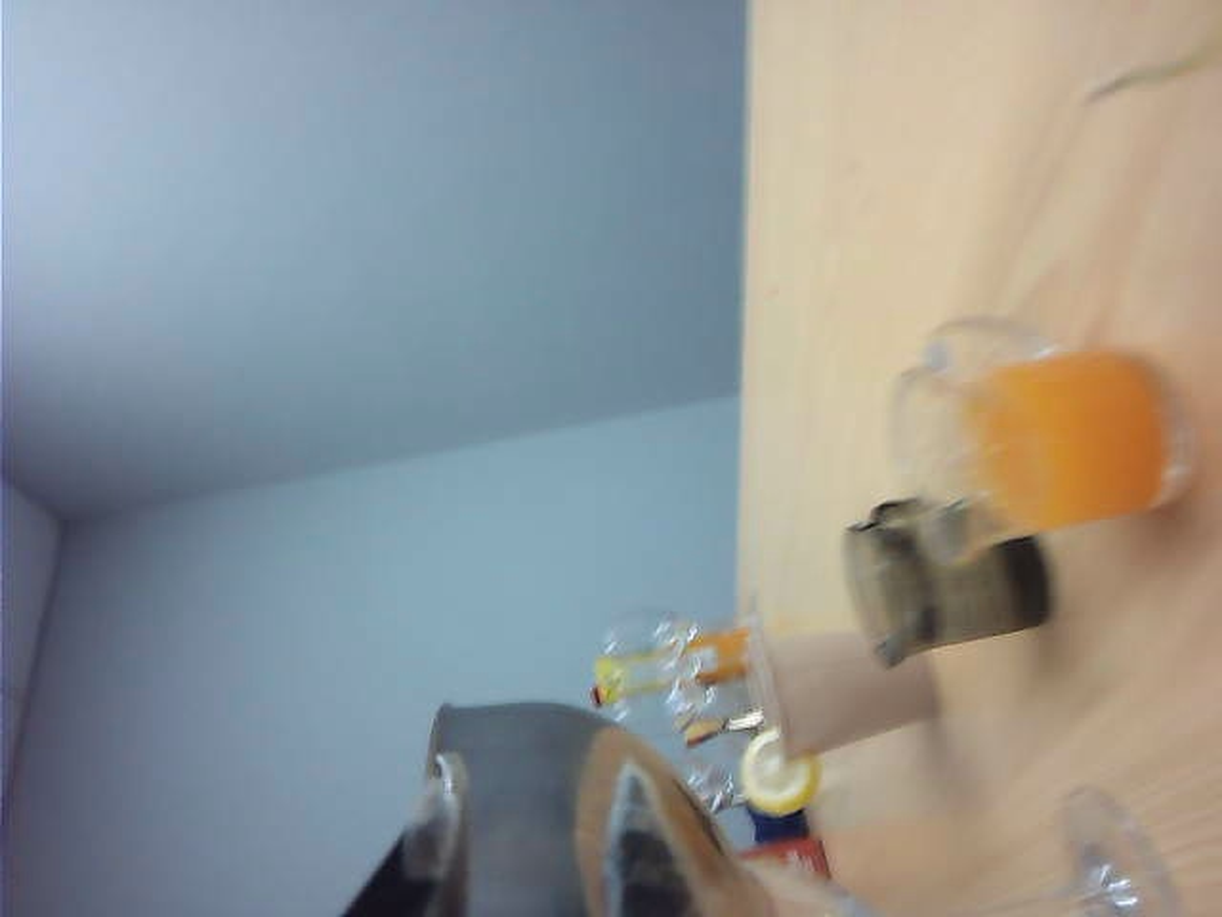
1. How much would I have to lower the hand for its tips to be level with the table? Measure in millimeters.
168
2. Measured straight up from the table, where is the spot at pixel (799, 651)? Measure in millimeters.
70
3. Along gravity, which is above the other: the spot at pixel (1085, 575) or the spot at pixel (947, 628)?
spot at pixel (947, 628)
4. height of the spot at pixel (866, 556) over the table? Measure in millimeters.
54
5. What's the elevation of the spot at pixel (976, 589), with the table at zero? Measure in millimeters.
27
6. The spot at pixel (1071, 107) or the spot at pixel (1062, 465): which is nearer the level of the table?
spot at pixel (1071, 107)
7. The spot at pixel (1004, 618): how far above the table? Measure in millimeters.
17
